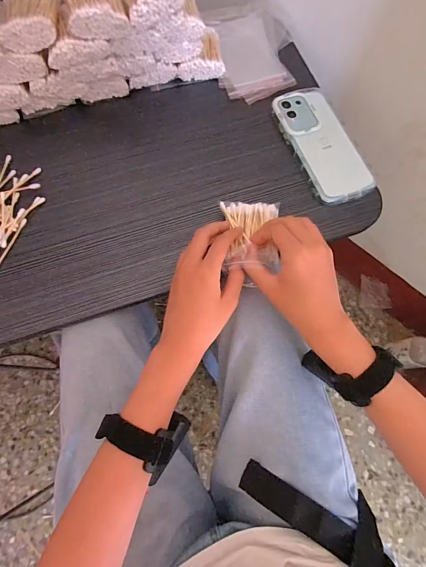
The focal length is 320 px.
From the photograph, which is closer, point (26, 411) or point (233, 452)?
point (233, 452)

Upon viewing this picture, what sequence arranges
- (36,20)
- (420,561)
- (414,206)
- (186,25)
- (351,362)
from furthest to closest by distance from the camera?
(420,561) > (414,206) > (186,25) > (36,20) > (351,362)

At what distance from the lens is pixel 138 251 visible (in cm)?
37.8

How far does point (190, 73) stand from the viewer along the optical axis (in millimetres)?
435

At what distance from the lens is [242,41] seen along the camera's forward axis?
0.460 m

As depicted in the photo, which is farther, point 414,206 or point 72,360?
point 414,206

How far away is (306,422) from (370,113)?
0.459m

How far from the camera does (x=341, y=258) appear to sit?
0.823m

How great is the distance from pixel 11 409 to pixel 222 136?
2.605 feet

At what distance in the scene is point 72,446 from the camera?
333mm

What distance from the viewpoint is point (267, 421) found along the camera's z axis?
1.179ft

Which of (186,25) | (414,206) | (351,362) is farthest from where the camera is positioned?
(414,206)

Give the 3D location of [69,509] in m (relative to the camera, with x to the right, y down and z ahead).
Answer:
(-0.117, 0.185, 0.258)

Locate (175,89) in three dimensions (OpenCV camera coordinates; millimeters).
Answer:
(-53, -272, 447)

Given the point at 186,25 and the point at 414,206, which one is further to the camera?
the point at 414,206

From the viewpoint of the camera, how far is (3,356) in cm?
80.0

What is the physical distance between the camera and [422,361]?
0.701 metres

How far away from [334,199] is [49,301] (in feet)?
1.169

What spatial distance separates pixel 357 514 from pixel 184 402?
48.8cm

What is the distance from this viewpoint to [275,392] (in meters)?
0.357

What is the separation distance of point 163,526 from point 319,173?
1.442 feet

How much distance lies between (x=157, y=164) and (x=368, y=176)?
0.267 meters

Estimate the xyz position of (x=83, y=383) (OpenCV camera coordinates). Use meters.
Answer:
(-0.139, 0.108, 0.340)
